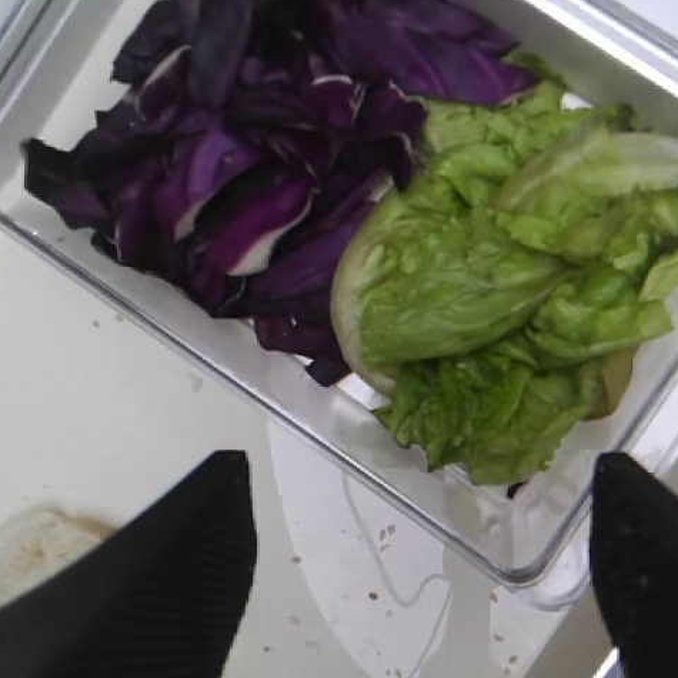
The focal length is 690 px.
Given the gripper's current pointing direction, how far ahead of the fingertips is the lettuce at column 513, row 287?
about 90 millimetres
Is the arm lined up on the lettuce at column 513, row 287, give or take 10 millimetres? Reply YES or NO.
NO
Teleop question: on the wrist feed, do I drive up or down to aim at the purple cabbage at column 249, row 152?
up
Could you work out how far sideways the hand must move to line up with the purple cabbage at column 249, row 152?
left 51 millimetres
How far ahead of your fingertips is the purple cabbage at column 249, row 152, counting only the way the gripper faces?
about 113 millimetres
